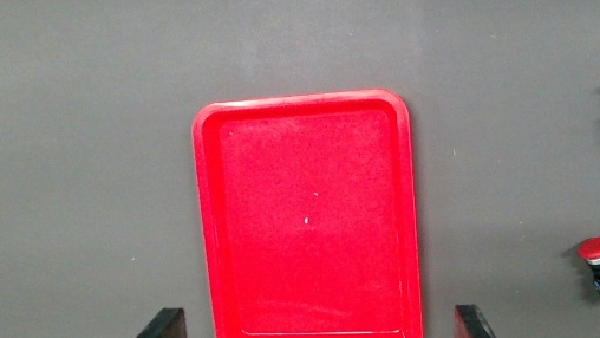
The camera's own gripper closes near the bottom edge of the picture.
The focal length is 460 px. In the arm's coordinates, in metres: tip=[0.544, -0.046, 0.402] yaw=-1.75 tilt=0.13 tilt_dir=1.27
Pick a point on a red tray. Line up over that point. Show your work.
Red tray: pixel (305, 223)
Going straight down, the gripper lands at: (386, 189)
Offset right in the picture ≈ -0.104 m
Offset up in the picture ≈ -0.044 m
Picture right, in the arm's axes = (cos(yaw), sin(yaw)) = (cos(-1.75), sin(-1.75)) = (-0.178, -0.984)
Picture up, in the arm's axes = (-sin(yaw), cos(yaw)) = (0.984, -0.178)
Move = offset right · picture right + offset up · picture up = -0.104 · (-0.178, -0.984) + (-0.044) · (0.984, -0.178) = (-0.025, 0.110) m
New position = tip + move = (0.544, -0.046) + (-0.025, 0.110) = (0.519, 0.064) m
Distance to move = √((-0.025)² + 0.110²) = 0.113 m
Lined up before the move (within 0.02 m)? 0.113 ≥ 0.02, so no
